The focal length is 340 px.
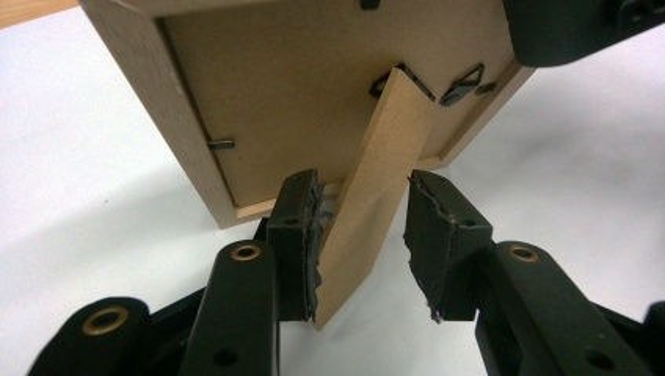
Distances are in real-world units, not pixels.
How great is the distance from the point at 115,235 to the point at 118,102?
9.0cm

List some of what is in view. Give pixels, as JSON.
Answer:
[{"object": "fold-out stand leg", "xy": [377, 180]}]

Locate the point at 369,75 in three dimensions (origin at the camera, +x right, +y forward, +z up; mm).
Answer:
(12, 108, 36)

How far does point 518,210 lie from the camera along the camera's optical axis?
0.169m

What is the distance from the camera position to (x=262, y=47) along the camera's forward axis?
8.6 cm

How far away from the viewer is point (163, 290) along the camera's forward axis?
0.454 ft

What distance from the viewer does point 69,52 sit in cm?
22.2

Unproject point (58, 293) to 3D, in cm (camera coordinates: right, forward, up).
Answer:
(-11.0, 13.6, -4.3)

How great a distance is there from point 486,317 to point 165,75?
8.5 cm

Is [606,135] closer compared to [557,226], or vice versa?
[557,226]

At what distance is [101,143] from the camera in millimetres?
181

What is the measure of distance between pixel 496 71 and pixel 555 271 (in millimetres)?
101

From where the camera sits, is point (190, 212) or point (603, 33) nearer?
point (603, 33)

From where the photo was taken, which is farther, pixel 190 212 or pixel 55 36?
pixel 55 36

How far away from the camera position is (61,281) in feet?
0.454

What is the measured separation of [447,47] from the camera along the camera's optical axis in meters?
0.109

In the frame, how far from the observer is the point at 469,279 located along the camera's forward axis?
2.58 inches
